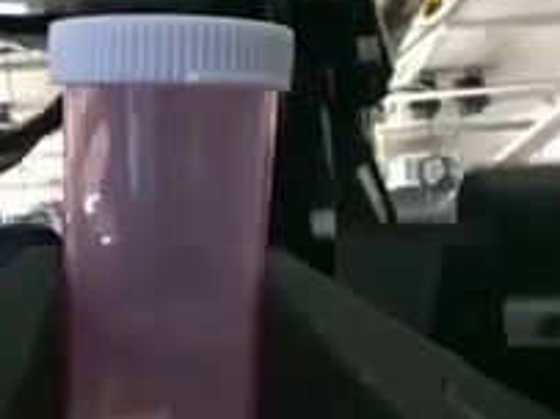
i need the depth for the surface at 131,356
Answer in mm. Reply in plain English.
Roughly 92 mm from the viewpoint.
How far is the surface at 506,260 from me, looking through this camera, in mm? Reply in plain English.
Somewhere near 203 mm.
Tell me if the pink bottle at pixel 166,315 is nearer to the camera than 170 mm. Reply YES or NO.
YES
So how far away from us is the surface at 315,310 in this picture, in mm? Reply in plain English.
Maybe 90 mm.
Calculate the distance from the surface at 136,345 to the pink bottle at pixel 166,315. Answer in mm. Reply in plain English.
About 4 mm apart.
